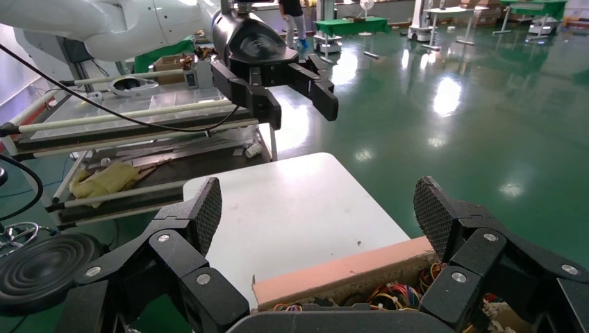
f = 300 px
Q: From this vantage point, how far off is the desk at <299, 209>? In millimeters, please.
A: 960 millimeters.
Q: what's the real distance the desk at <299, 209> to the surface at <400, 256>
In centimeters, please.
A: 53.7 centimeters.
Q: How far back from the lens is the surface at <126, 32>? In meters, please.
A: 0.507 meters.
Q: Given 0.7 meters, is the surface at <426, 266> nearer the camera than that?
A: Yes.
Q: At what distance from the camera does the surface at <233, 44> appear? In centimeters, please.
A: 33.8 centimeters.
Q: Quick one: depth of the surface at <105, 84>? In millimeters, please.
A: 1789 millimeters.
